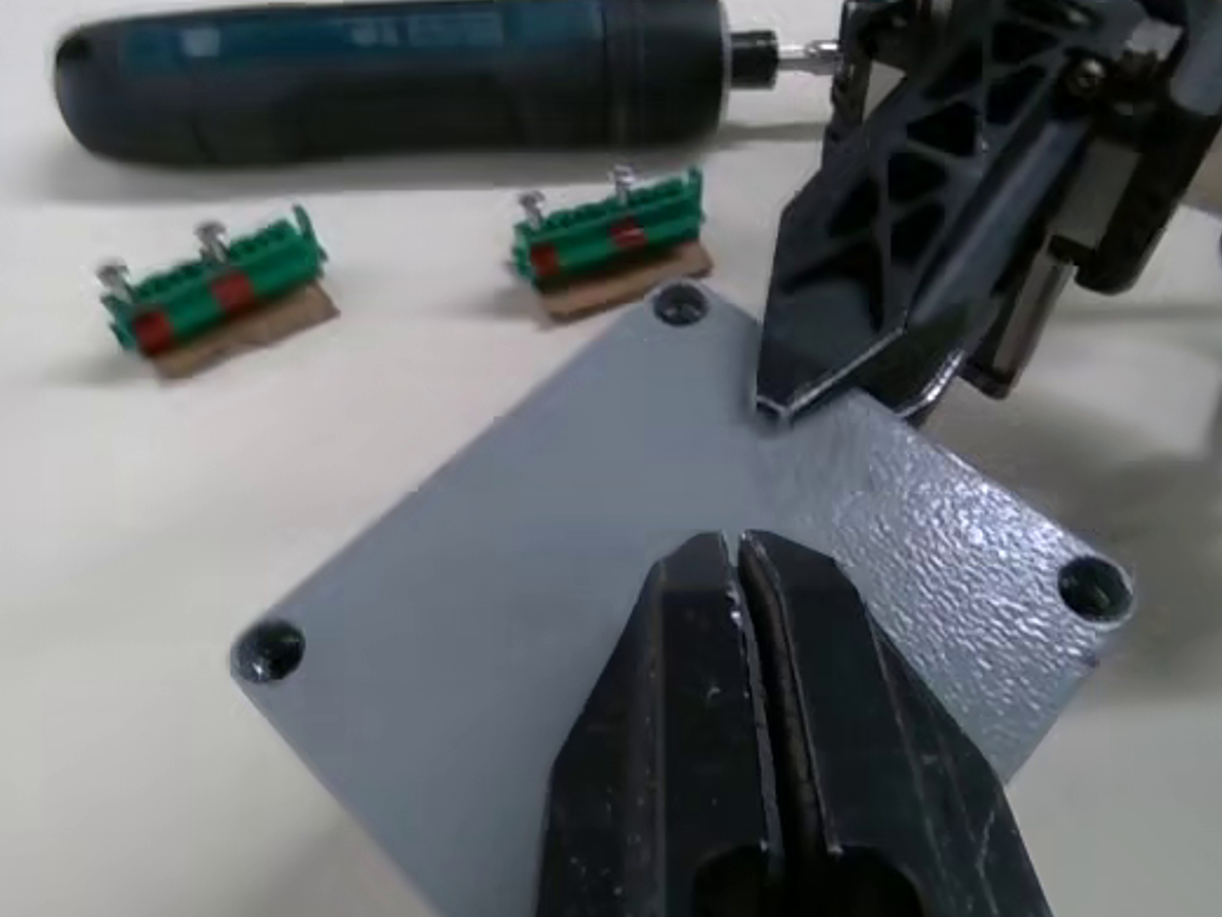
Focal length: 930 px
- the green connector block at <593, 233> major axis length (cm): 4.7
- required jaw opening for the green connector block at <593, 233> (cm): 1.3
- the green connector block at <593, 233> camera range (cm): 21.4
